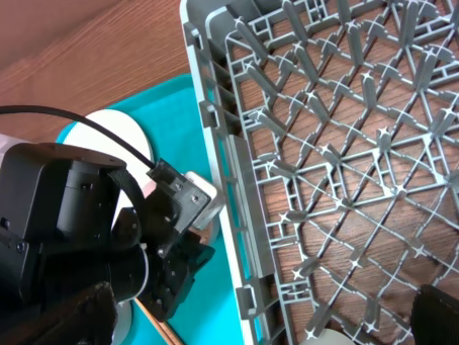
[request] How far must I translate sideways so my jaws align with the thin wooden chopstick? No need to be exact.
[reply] 12 cm to the left
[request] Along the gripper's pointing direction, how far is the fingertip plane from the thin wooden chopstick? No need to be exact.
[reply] About 23 cm
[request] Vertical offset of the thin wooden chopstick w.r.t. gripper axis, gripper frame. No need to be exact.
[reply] 30 cm down
